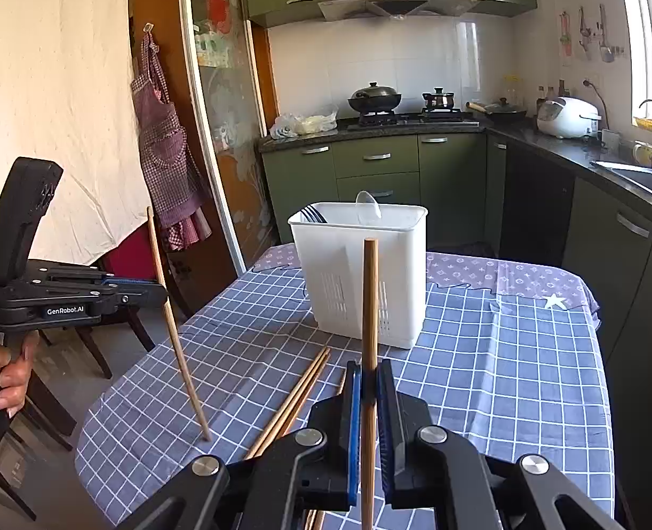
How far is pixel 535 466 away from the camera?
0.182 feet

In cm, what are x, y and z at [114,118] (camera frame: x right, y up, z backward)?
(-85.4, 59.5, -101.9)

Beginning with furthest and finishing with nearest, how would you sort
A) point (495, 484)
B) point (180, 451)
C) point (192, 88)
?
point (192, 88) > point (180, 451) > point (495, 484)

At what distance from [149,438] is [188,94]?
4.154 ft

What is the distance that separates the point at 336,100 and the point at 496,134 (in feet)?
3.680

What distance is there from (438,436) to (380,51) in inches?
93.28

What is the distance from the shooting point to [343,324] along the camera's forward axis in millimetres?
404

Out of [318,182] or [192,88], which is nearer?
[192,88]

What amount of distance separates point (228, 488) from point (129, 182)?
4.535 feet

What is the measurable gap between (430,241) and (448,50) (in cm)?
137.0

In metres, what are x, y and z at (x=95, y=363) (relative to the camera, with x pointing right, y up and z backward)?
(-1.439, -0.553, -1.591)

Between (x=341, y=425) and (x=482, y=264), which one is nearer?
(x=341, y=425)

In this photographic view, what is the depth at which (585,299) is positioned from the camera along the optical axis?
37.6cm

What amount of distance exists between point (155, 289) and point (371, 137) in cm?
166.8

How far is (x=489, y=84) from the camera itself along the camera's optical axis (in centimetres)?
186.2

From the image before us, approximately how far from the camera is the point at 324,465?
0.071 meters

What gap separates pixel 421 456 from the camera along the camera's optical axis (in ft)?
0.232

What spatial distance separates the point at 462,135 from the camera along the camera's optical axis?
1612 mm

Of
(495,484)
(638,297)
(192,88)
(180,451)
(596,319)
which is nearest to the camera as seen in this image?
(495,484)

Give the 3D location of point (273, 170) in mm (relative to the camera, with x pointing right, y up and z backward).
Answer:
(-312, 550, -1850)

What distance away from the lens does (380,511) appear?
0.211 metres

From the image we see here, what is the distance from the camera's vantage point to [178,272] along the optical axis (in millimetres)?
1688

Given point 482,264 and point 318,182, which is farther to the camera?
point 318,182
